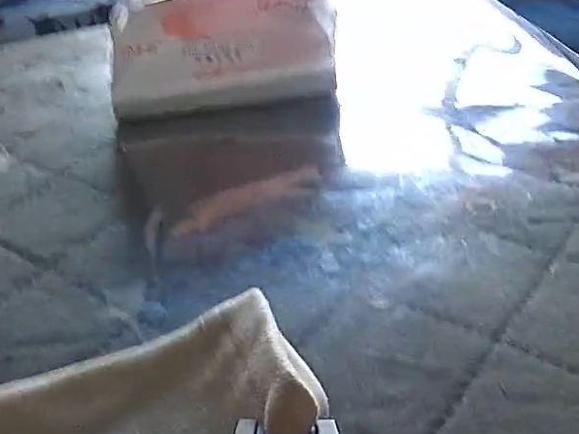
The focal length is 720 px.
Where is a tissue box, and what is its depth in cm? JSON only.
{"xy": [215, 32], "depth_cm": 36.1}
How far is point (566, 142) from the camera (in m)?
0.32
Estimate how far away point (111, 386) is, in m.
0.17
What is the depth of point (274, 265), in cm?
26.3
